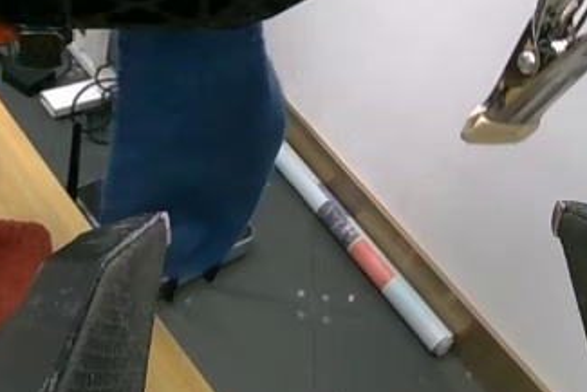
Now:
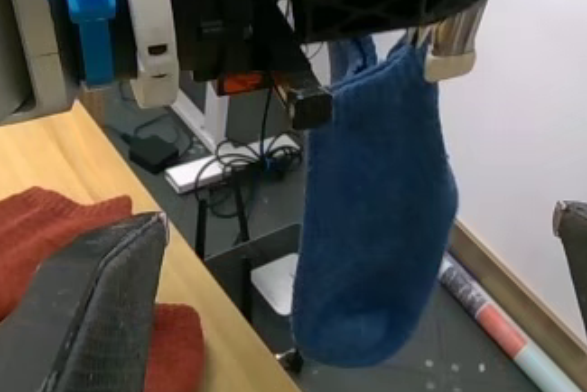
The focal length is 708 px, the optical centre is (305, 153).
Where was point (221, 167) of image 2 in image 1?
[100, 91]
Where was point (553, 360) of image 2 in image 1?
[418, 292]
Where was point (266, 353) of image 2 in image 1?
hidden
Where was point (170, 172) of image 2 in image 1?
[46, 95]
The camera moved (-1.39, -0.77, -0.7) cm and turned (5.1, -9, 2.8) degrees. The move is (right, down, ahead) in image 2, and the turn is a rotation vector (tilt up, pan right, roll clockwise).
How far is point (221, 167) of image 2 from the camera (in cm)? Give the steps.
In image 1: (100, 91)
Lens distortion: small
With the camera's turn undone = (100, 91) rotated by (-5.1, 9, -2.8) degrees = (216, 162)
Disparity in x = 216 - 221 = -5 px, too small to triangulate
Depth by eye ~ 141.3 cm
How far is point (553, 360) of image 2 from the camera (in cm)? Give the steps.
In image 1: (418, 292)
Lens distortion: small
With the camera's turn undone = (418, 292) rotated by (-5.1, 9, -2.8) degrees = (549, 357)
Disparity in x = 549 - 553 = -4 px, too small to triangulate
Depth by eye ~ 116.5 cm
